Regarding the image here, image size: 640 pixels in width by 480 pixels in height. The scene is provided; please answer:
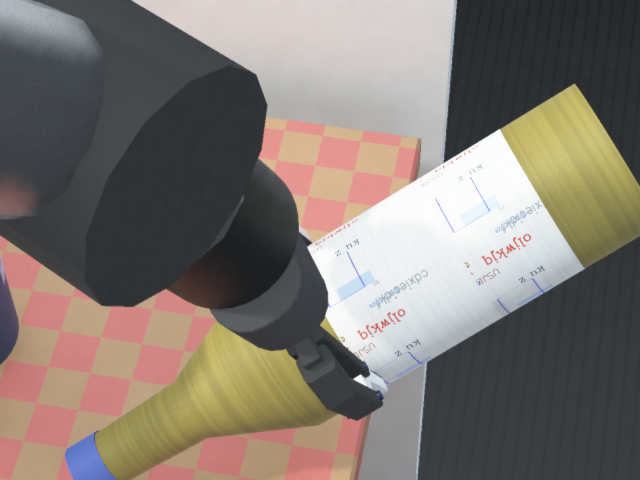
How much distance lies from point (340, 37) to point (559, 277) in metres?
0.260

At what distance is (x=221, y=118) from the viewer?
0.513m

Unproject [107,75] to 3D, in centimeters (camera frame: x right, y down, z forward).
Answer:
(-6.3, -4.9, 48.6)

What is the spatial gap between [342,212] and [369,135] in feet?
0.193

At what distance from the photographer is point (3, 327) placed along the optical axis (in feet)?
2.778

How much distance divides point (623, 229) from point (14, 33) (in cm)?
37.1

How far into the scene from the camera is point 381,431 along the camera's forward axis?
1.311 meters

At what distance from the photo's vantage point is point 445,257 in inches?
28.84

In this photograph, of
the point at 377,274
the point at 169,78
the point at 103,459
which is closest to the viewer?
the point at 169,78

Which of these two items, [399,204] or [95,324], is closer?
[399,204]

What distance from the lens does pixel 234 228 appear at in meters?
0.588

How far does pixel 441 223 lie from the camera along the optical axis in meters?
0.735

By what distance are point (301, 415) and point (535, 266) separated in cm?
12.9

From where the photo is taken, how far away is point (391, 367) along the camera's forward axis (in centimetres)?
75.5

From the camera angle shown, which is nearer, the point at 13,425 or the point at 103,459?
the point at 103,459

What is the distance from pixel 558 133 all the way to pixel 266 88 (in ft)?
1.000

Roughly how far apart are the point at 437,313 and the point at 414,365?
35mm

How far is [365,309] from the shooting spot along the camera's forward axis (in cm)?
73.9

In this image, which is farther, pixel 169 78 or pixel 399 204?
pixel 399 204

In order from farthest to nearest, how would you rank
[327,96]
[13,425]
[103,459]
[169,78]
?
[327,96]
[13,425]
[103,459]
[169,78]

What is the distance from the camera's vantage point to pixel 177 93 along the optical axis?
482 millimetres

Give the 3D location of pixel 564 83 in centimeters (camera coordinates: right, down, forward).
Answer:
(32.0, -20.5, 214.2)

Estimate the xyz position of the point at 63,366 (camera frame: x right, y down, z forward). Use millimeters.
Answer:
(-136, 67, 868)
